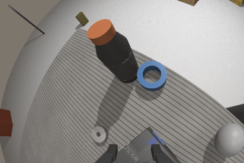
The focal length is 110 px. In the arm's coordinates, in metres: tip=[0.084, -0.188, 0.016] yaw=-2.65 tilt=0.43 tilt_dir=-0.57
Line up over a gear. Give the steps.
Gear: pixel (97, 134)
Going straight down, the gripper lands at: (140, 141)
Gap right in the picture: about -0.089 m
Gap up in the picture: about 0.001 m
Picture right, in the arm's axes = (cos(yaw), sin(yaw)) = (cos(-2.65), sin(-2.65)) = (-0.882, -0.472)
Picture up, in the arm's axes = (-sin(yaw), cos(yaw)) = (0.472, -0.882)
Move = gap right * picture right + gap up * picture up = -0.089 * (-0.882, -0.472) + 0.001 * (0.472, -0.882) = (0.079, 0.041) m
Target = tip + move = (0.084, -0.188) + (0.079, 0.041) = (0.163, -0.147) m
Distance to move = sqrt(0.079^2 + 0.041^2) = 0.089 m
Lined up already (within 0.02 m)? 0.089 >= 0.02, so no
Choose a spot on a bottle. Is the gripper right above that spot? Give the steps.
Bottle: pixel (113, 50)
Going straight down, the gripper lands at: (140, 141)
Gap right in the picture: about -0.021 m
Gap up in the picture: about 0.107 m
Picture right, in the arm's axes = (cos(yaw), sin(yaw)) = (cos(-2.65), sin(-2.65)) = (-0.882, -0.472)
Picture up, in the arm's axes = (-sin(yaw), cos(yaw)) = (0.472, -0.882)
Move = gap right * picture right + gap up * picture up = -0.021 * (-0.882, -0.472) + 0.107 * (0.472, -0.882) = (0.069, -0.084) m
Target = tip + move = (0.084, -0.188) + (0.069, -0.084) = (0.153, -0.272) m
Distance to move = sqrt(0.069^2 + (-0.084)^2) = 0.109 m
Lined up (within 0.02 m)? 0.109 >= 0.02, so no
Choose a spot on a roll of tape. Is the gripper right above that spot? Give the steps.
Roll of tape: pixel (149, 68)
Going straight down, the gripper lands at: (140, 141)
Gap right in the picture: about 0.012 m
Gap up in the picture: about 0.122 m
Picture right, in the arm's axes = (cos(yaw), sin(yaw)) = (cos(-2.65), sin(-2.65)) = (-0.882, -0.472)
Picture up, in the arm's axes = (-sin(yaw), cos(yaw)) = (0.472, -0.882)
Move = gap right * picture right + gap up * picture up = 0.012 * (-0.882, -0.472) + 0.122 * (0.472, -0.882) = (0.047, -0.113) m
Target = tip + move = (0.084, -0.188) + (0.047, -0.113) = (0.131, -0.301) m
Distance to move = sqrt(0.047^2 + (-0.113)^2) = 0.122 m
Lined up (within 0.02 m)? 0.122 >= 0.02, so no
